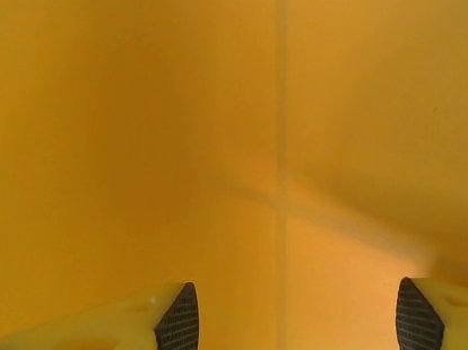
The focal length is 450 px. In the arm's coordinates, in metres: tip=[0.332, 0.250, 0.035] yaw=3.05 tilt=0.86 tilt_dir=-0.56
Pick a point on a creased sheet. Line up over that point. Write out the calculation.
Creased sheet: at (288, 89)
Going straight down, the gripper lands at: (363, 272)
Error right in the picture ≈ -0.022 m
Error up in the picture ≈ 0.044 m
Picture right, in the arm's axes = (cos(yaw), sin(yaw)) = (cos(3.05), sin(3.05)) = (-0.996, 0.091)
Picture up, in the arm's axes = (-sin(yaw), cos(yaw)) = (-0.091, -0.996)
Move = error right × picture right + error up × picture up = -0.022 × (-0.996, 0.091) + 0.044 × (-0.091, -0.996) = (0.018, -0.046) m
Target = tip + move = (0.332, 0.250) + (0.018, -0.046) = (0.350, 0.204) m
Distance to move = √(0.018² + (-0.046)²) = 0.049 m
Lined up before the move (within 0.02 m)? 0.049 ≥ 0.02, so no
